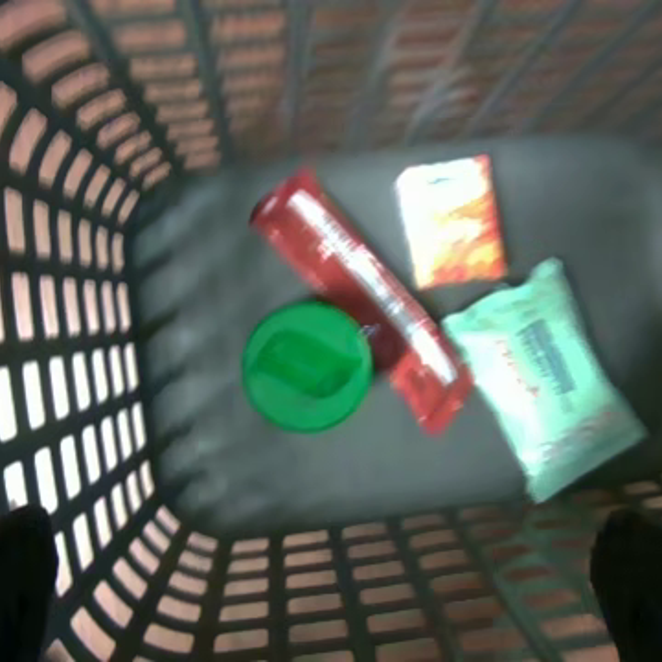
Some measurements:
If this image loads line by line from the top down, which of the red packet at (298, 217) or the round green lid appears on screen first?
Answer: the red packet
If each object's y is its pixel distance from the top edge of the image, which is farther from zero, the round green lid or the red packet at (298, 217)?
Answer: the round green lid
